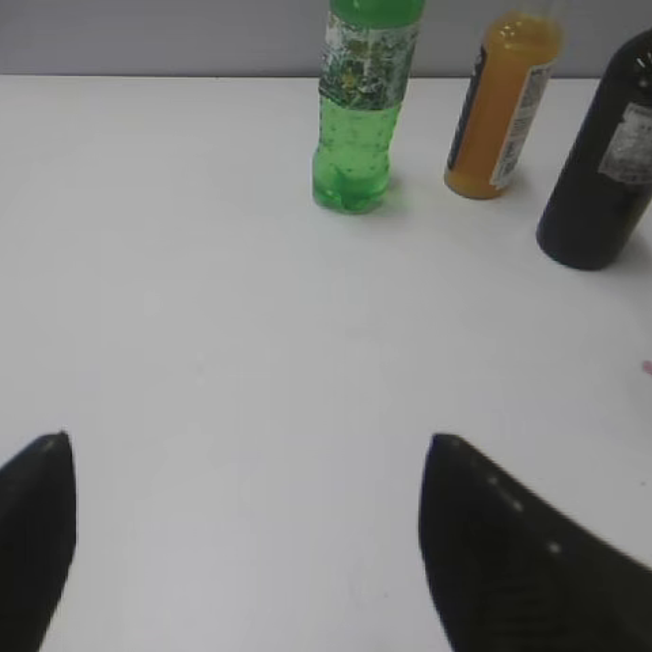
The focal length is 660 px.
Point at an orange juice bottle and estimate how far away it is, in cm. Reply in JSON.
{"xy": [522, 46], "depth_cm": 41.9}
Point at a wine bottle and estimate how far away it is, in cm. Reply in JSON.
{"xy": [613, 173], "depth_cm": 39.3}
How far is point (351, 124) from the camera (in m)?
0.434
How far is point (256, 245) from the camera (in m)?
0.460
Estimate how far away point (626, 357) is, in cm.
39.4
